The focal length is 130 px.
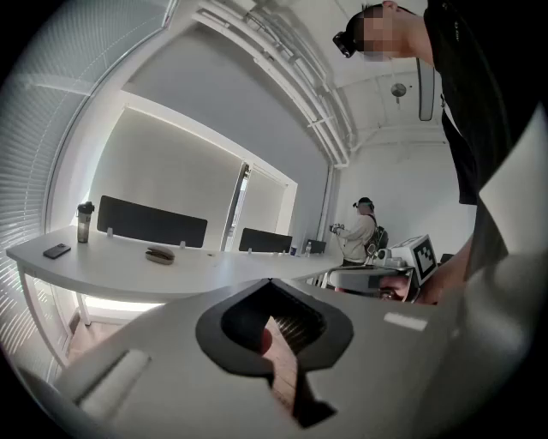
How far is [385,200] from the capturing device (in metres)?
2.313

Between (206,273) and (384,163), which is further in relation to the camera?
(384,163)

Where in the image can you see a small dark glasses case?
(160,255)

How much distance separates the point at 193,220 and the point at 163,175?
486mm

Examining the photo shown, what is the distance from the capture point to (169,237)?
78.4 cm

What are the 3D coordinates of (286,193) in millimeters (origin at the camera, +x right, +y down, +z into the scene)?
(196, -384, 2035)

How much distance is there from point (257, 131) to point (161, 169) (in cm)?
108.1

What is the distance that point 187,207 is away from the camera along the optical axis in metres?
1.042

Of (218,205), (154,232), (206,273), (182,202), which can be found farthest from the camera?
(218,205)

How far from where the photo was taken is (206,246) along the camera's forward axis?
3.916 ft

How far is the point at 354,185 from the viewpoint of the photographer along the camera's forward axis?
2806 millimetres

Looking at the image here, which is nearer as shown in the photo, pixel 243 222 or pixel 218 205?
pixel 218 205

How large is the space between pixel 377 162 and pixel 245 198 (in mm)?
3269

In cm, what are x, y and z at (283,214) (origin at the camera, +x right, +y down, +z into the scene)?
(14.7, -3.9, 195.3)

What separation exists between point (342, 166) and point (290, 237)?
2.405m

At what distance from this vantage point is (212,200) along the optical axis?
1212 millimetres

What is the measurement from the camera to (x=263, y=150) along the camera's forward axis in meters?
1.424

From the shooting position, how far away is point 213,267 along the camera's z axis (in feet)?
2.334
